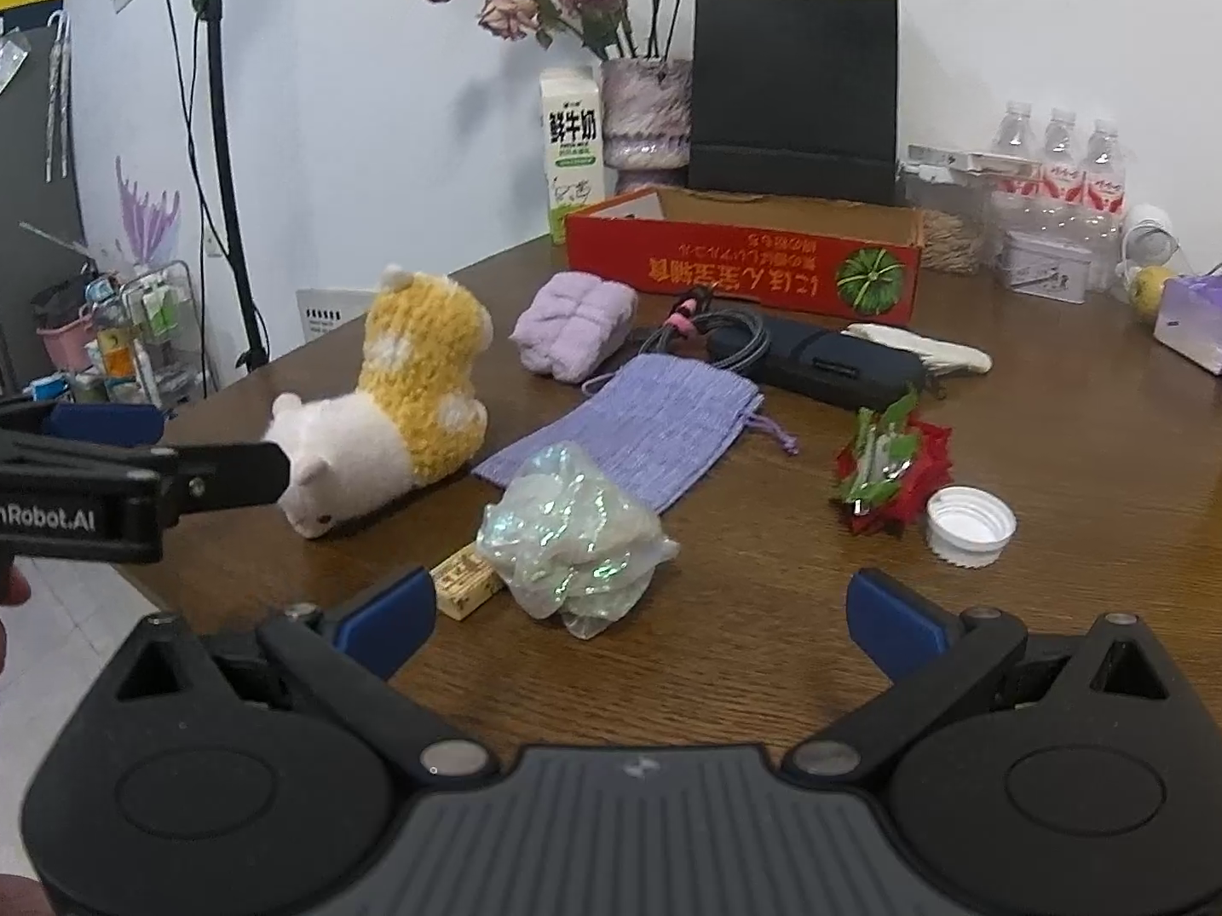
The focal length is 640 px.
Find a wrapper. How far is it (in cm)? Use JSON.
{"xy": [579, 542], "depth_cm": 19.9}
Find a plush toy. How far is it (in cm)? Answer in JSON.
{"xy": [387, 406], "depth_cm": 27.4}
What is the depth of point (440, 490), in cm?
30.2
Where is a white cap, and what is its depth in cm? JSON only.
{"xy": [971, 522], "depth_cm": 24.2}
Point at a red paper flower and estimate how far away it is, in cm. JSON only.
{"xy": [894, 474], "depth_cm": 25.6}
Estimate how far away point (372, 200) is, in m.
1.102
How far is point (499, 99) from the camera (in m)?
0.914
